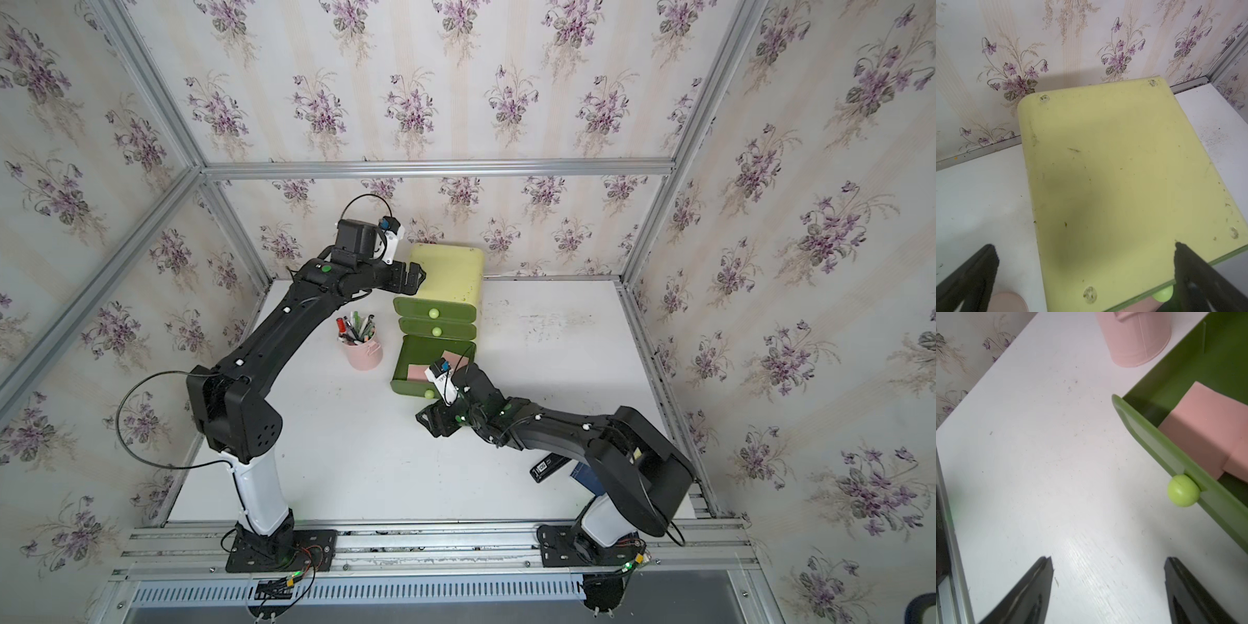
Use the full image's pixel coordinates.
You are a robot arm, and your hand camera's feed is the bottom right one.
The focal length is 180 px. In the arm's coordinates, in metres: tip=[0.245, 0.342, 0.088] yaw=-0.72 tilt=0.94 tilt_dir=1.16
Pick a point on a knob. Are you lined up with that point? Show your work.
Knob: at (1182, 489)
Where the gripper would land if lowered vertically: (1139, 559)
Offset right in the image ≈ 0.045 m
Offset up in the image ≈ 0.045 m
Image right, in the arm's axes = (cos(yaw), sin(yaw)) = (cos(-0.72), sin(-0.72)) = (0.752, -0.659)
Image up, in the arm's axes = (-sin(yaw), cos(yaw)) = (0.659, 0.752)
Move = offset right × image right + offset up × image up = 0.045 × (0.752, -0.659) + 0.045 × (0.659, 0.752) = (0.063, 0.004) m
New position = tip + move = (0.245, 0.342) + (0.063, 0.004) = (0.308, 0.346) m
Length of the move = √(0.063² + 0.004²) = 0.063 m
Lined up (within 0.02 m)? 0.063 ≥ 0.02, so no
